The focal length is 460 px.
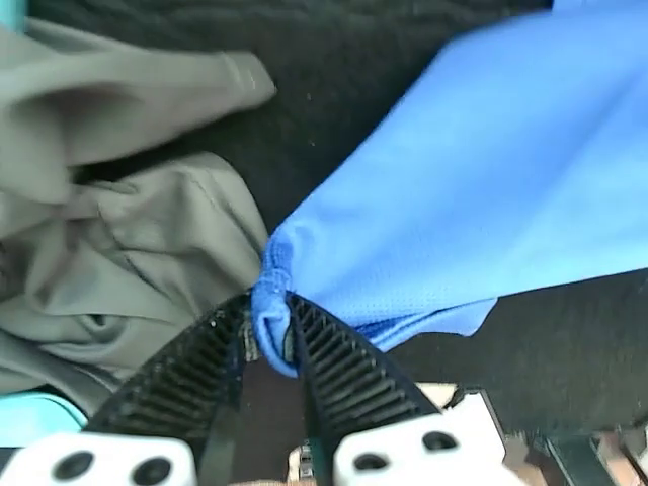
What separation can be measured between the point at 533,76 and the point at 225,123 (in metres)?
0.122

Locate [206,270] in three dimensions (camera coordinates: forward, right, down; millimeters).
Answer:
(215, -50, 16)

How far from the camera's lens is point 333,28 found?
0.179 meters

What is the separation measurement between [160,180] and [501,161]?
0.138m

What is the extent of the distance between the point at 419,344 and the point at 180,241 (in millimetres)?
162

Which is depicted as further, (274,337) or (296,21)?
(296,21)

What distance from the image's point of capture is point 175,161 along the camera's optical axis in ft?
0.655

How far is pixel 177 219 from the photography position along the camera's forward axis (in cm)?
20.4

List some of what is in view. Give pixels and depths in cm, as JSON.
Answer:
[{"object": "crumpled grey shirt", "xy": [123, 233], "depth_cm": 20.6}, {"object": "blue shirt", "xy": [486, 193], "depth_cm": 17.4}]

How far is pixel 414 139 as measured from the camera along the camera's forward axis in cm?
17.0

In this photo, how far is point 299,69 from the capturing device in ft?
0.611

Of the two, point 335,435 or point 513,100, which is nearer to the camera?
point 335,435

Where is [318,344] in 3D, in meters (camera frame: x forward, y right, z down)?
(0.109, 0.001, 0.025)

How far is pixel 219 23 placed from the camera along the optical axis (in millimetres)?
172

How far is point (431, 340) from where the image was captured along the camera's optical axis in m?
0.284

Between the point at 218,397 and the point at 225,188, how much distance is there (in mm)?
126

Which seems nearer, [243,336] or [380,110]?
[243,336]

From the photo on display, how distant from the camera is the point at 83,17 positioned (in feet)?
0.555
